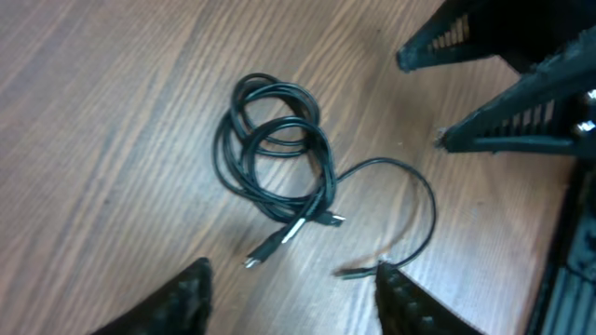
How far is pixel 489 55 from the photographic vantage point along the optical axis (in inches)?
9.10

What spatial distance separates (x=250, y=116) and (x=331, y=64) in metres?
0.110

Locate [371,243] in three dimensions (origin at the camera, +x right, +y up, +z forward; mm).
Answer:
(76, -79, 318)

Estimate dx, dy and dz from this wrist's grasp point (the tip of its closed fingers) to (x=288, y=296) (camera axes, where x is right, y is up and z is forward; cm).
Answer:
(-1.0, -9.1, 19.7)

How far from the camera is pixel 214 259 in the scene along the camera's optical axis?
0.932 feet

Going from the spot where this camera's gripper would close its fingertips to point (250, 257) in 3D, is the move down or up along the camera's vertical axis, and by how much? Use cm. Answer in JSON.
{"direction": "down", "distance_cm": 5.1}

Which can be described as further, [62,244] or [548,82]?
[62,244]

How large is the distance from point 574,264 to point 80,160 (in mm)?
528

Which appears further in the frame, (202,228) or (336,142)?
(336,142)

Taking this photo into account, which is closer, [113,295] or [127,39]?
[113,295]

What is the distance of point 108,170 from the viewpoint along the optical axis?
27.7 centimetres

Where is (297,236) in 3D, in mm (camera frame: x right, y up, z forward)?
(-2, -69, 303)

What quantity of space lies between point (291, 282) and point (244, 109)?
0.178 meters

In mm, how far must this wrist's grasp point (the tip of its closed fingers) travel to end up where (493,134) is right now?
143

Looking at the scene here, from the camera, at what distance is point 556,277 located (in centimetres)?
34.5

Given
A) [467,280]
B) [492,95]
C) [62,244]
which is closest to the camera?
[62,244]

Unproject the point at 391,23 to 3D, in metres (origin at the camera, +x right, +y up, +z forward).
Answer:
(0.112, 0.175, 0.366)

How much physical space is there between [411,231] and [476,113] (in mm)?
199

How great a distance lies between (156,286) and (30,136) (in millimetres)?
176

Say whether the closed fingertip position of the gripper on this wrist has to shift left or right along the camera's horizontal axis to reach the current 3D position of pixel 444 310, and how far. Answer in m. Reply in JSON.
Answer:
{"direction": "right", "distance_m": 0.032}

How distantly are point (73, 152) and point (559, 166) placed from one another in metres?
0.553

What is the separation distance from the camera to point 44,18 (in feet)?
0.939

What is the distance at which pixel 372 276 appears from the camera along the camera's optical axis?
313 millimetres

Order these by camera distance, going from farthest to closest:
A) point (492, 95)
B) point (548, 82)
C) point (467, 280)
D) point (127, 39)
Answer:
point (492, 95) → point (467, 280) → point (127, 39) → point (548, 82)

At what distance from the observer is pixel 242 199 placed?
0.298 meters

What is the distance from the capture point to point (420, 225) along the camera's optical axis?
1.093ft

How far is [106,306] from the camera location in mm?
260
